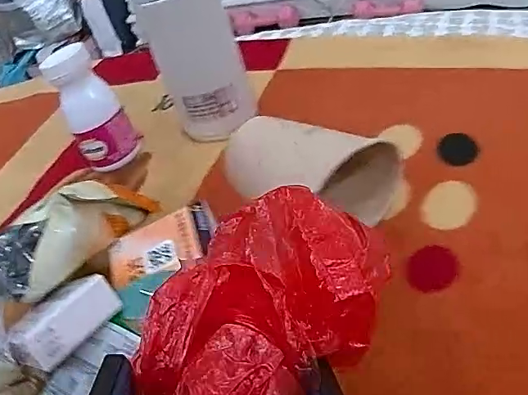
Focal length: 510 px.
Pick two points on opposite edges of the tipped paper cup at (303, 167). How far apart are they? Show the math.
Actual size ≈ 11.0 cm
Edge pixels: (223, 152), (402, 186)
Size in pixels = sqrt((402 - 223)^2 + (186 - 152)^2) = 182 px
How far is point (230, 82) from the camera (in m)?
0.37
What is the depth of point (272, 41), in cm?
50.0
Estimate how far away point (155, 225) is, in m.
0.26
